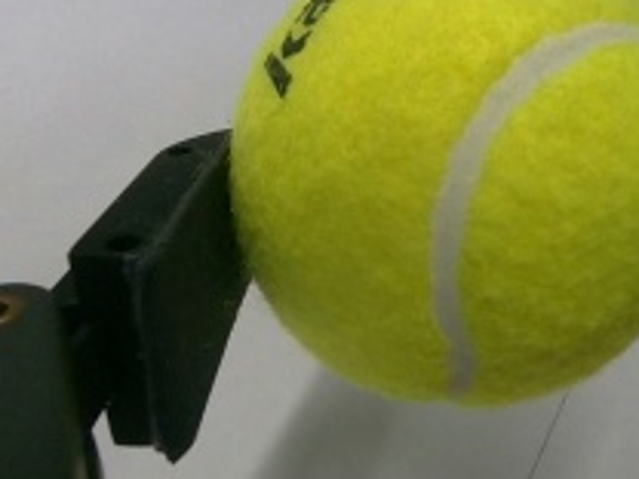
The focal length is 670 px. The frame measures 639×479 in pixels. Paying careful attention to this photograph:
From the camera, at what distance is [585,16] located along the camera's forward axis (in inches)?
3.01

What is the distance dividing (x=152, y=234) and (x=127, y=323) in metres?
0.010

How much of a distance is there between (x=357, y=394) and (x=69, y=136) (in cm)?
10.8

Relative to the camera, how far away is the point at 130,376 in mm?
82

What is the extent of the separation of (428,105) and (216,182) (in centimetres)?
3.6

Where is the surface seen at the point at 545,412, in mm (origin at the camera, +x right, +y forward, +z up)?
(56, 159, -43)

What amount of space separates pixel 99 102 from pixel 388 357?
0.145 metres

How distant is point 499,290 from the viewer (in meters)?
0.078

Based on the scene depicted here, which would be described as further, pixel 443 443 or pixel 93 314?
pixel 443 443

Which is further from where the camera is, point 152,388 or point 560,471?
point 560,471

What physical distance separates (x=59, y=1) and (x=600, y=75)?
19.7 centimetres

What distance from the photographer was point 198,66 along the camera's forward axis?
0.700 ft

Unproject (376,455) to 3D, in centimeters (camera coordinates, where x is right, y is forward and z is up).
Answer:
(1.3, 15.2, -4.9)

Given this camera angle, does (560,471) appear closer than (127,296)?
No

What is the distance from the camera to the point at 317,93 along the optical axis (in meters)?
0.082

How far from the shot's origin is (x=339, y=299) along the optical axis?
8.8 cm

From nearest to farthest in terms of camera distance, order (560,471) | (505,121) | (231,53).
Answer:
(505,121)
(560,471)
(231,53)

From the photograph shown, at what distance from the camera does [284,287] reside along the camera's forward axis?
93mm

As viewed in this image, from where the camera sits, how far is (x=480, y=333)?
0.267 feet

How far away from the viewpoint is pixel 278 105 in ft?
0.285

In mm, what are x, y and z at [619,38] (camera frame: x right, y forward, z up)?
(36, 77, 25)

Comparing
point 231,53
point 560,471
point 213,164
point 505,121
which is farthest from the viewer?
point 231,53
